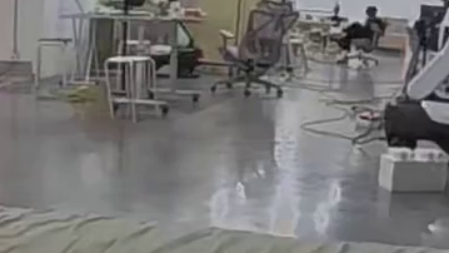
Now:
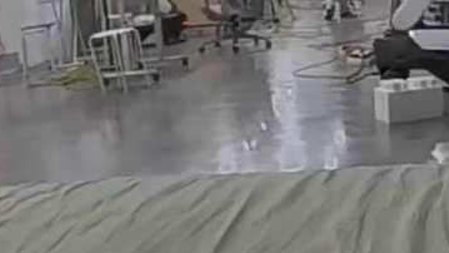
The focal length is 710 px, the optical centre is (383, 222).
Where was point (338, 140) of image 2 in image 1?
[333, 200]
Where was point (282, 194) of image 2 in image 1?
out of view
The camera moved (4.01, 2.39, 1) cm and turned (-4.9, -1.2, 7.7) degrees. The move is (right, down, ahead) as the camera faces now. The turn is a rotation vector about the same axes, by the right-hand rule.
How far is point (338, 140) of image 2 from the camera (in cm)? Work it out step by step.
In image 1: (333, 200)
Lens distortion: small
Corrected for the turn = (333, 200) rotated by (4.9, 1.2, -7.7) degrees = (341, 145)
Disparity in y = 145 − 140 = 5 px, too small to triangulate
Estimated depth ≈ 335.3 cm
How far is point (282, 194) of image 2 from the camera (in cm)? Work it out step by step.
In image 1: out of view, so can't triangulate
Estimated depth ≈ 93.7 cm
